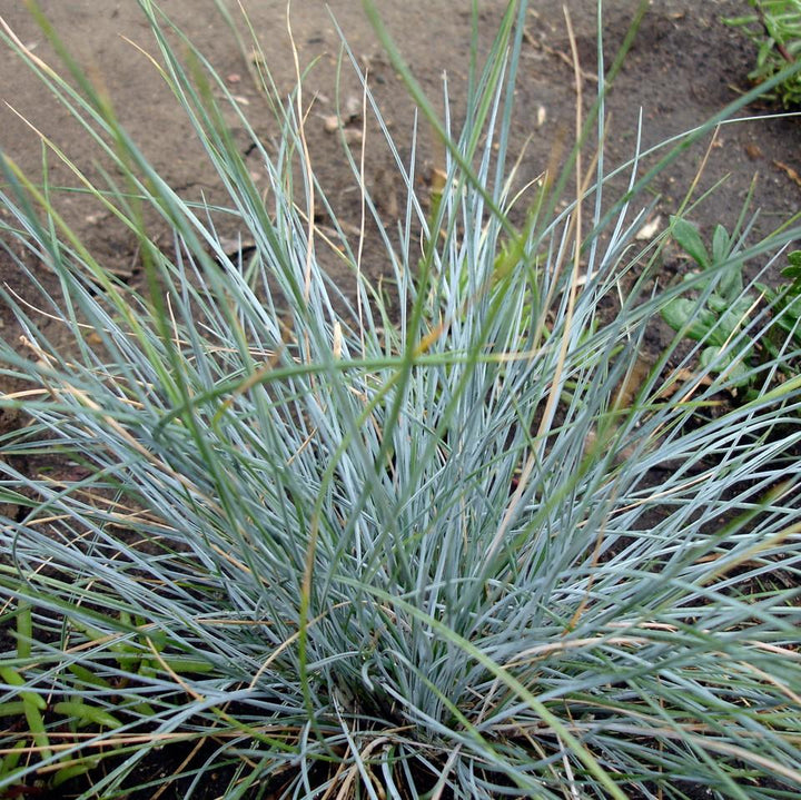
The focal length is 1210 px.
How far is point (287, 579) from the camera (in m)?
0.434
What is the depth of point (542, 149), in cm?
74.2
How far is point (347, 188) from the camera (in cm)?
71.2
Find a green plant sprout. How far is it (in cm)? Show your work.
Pixel: (713, 302)
Edge pixels: (689, 221), (733, 384)
Span in pixels = sqrt((733 - 689)^2 + (384 - 221)^2) = 169 px
Physical span: about 7.7 cm
Distance = focal length * physical span / span in pixels = 1210 * 7.7 / 169 = 55.1 cm
